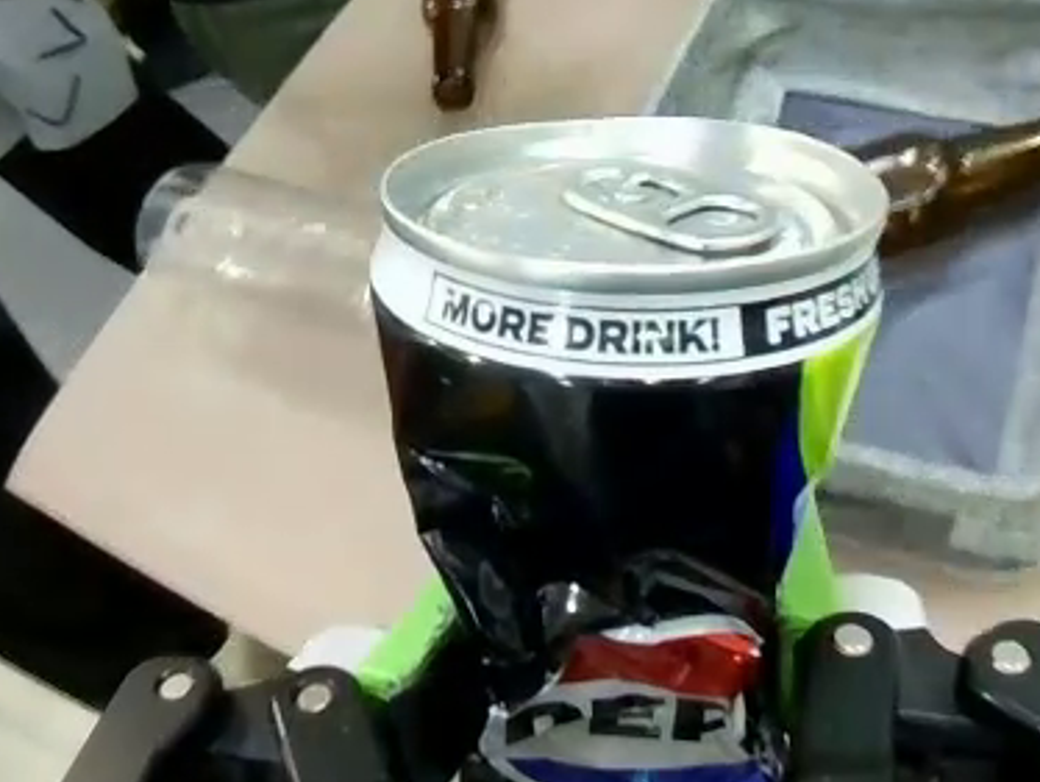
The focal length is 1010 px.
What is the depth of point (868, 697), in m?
0.09
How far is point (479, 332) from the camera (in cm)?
9.8
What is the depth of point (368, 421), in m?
0.52
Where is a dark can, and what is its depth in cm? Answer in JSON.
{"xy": [629, 304], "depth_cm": 9.4}
